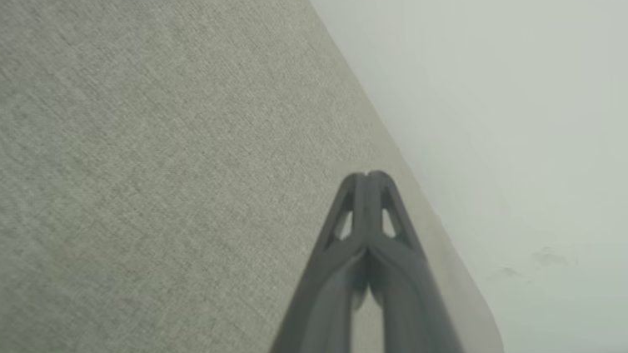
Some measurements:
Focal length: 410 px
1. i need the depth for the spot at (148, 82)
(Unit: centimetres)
21.2cm
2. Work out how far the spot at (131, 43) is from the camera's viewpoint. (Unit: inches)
8.3in
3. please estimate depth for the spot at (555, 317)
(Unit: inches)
38.5in
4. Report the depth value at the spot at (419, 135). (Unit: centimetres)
71.8cm
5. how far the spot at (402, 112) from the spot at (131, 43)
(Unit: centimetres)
54.4cm
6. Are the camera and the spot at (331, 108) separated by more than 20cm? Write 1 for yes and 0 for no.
1
